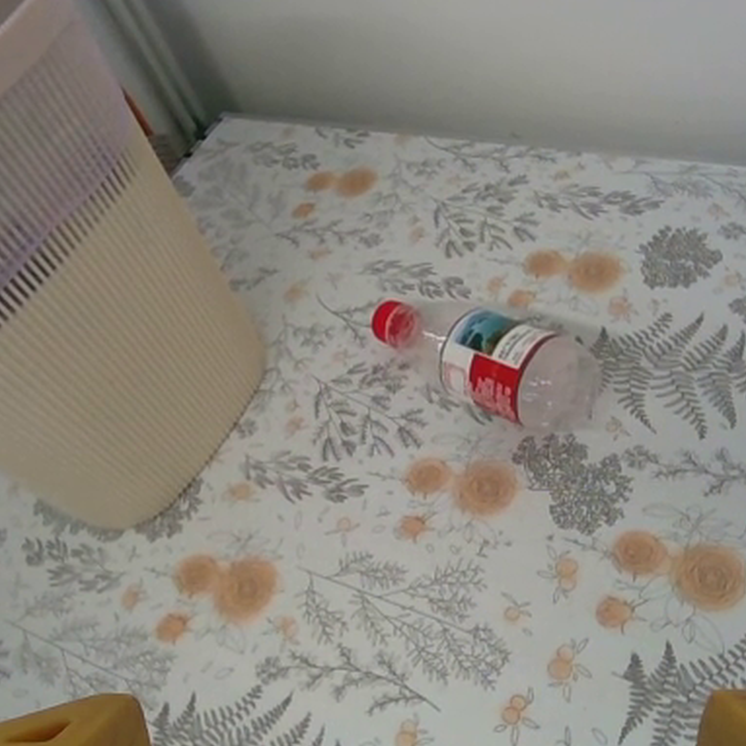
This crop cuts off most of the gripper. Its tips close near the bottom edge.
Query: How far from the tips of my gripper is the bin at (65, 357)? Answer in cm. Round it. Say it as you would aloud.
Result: forty-one centimetres
